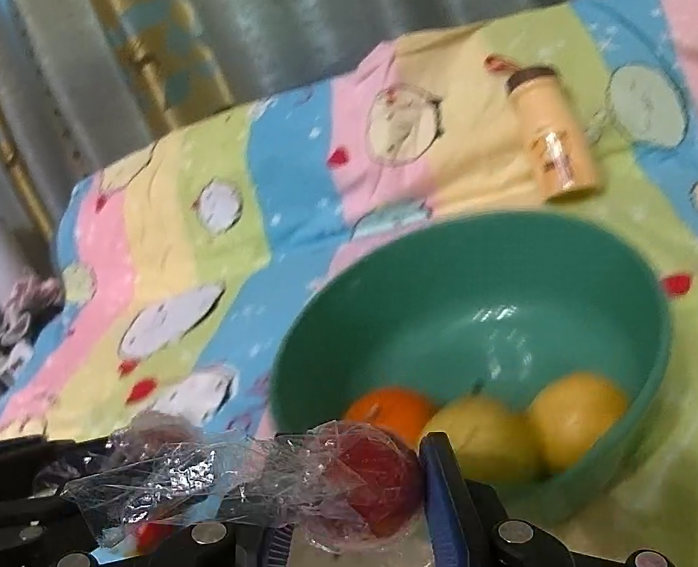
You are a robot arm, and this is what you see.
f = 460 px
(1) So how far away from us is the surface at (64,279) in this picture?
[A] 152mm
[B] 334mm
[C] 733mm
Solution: C
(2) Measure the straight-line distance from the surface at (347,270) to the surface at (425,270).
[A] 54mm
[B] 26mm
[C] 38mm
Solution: A
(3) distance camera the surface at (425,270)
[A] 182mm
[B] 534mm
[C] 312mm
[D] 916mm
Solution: C
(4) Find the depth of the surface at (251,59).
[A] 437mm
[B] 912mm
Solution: B
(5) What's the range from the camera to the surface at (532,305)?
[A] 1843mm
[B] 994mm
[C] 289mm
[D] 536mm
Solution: C
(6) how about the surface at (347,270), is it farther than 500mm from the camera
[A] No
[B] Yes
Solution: A
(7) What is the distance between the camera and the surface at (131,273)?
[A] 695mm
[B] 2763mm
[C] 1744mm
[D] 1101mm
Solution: A
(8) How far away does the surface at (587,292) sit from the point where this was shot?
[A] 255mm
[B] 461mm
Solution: A
